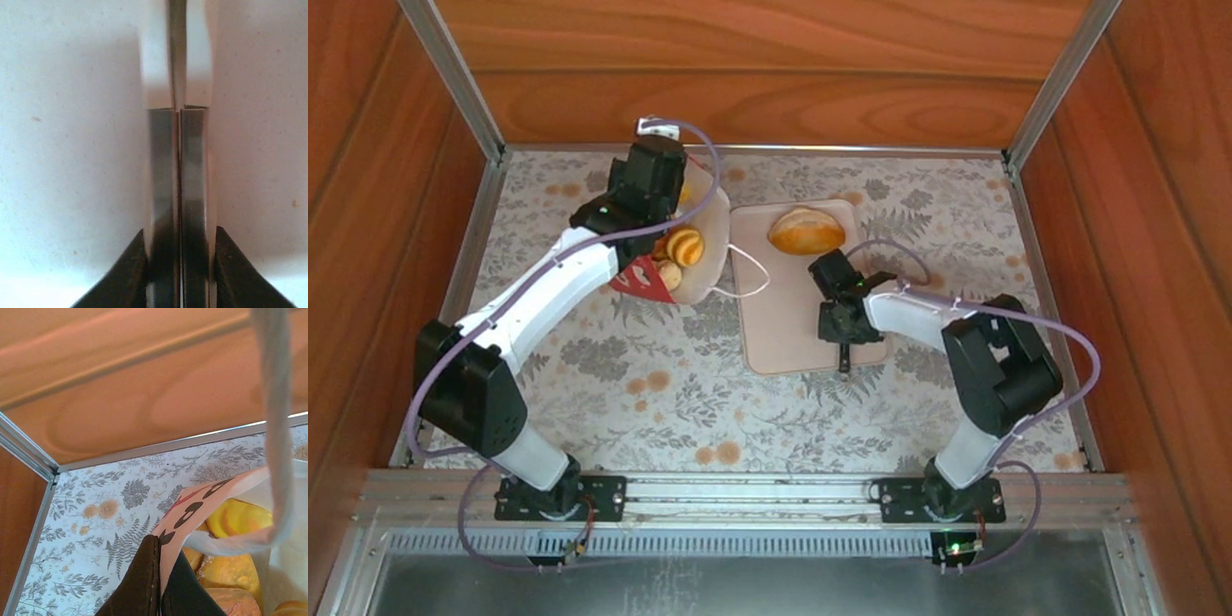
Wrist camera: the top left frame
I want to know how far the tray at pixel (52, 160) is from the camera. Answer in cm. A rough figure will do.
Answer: 9
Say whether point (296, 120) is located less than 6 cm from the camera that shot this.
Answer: no
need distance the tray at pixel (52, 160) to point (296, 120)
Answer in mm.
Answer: 90
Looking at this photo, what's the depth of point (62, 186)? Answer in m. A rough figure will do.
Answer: 0.09
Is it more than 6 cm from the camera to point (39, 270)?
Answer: yes
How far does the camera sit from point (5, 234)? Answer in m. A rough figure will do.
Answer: 0.10
